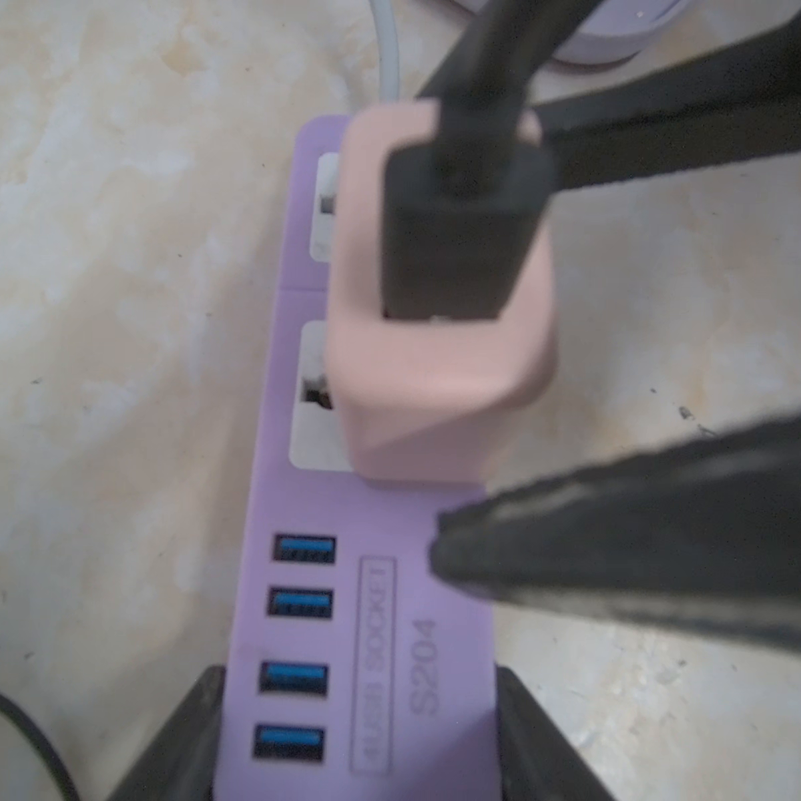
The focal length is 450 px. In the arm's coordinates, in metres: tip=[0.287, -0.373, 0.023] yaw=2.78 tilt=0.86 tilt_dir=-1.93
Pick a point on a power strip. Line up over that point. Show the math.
Power strip: at (380, 625)
Spot straight below the gripper: (334, 662)
Error right in the picture ≈ 0.007 m
Error up in the picture ≈ 0.007 m
Picture right, in the arm's axes = (cos(yaw), sin(yaw)) = (cos(2.78), sin(2.78)) = (-0.935, 0.354)
Picture up, in the arm's axes = (-sin(yaw), cos(yaw)) = (-0.354, -0.935)
Move = error right × picture right + error up × picture up = 0.007 × (-0.935, 0.354) + 0.007 × (-0.354, -0.935) = (-0.009, -0.004) m
Target = tip + move = (0.287, -0.373) + (-0.009, -0.004) = (0.278, -0.377) m
Length of the move = √((-0.009)² + (-0.004)²) = 0.010 m
Lined up before moving (within 0.02 m)? 0.010 < 0.02, so yes
